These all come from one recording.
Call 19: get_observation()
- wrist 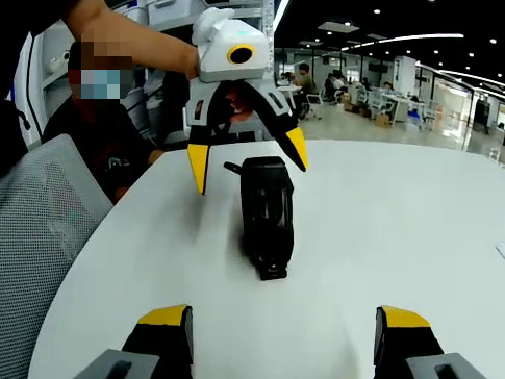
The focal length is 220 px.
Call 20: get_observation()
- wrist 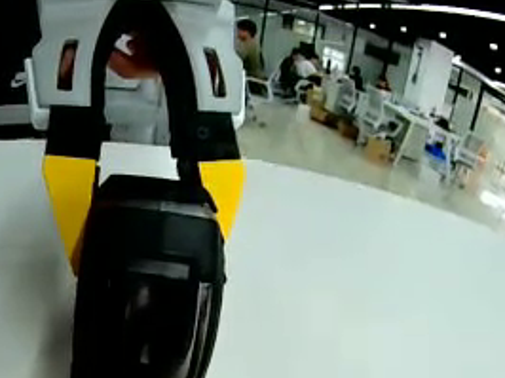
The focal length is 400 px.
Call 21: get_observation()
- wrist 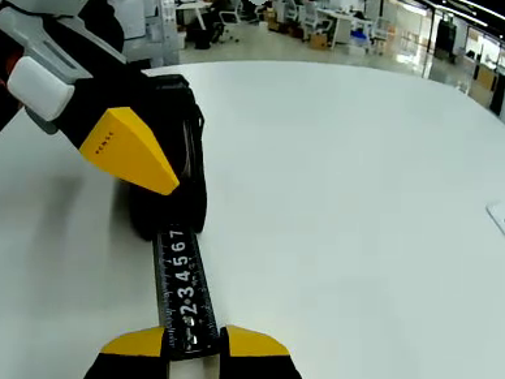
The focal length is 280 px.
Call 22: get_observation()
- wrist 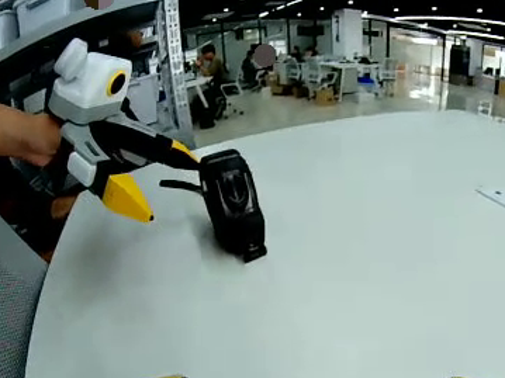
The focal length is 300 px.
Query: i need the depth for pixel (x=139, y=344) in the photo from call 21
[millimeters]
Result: 79 millimeters
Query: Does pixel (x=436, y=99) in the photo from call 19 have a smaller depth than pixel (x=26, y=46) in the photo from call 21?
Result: no
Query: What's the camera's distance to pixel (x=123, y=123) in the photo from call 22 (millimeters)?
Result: 304 millimeters
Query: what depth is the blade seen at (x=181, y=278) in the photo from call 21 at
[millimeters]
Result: 130 millimeters
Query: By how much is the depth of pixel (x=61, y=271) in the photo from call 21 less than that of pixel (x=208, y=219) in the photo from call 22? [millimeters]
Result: 217 millimeters
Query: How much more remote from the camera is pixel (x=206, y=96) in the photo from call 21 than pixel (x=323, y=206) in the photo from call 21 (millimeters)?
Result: 149 millimeters
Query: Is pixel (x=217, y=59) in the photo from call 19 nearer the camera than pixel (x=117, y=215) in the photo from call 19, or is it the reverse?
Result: pixel (x=217, y=59) in the photo from call 19
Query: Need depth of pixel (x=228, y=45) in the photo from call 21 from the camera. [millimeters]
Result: 3880 millimeters
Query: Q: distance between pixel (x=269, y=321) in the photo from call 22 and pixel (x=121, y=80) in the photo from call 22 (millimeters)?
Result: 258 millimeters
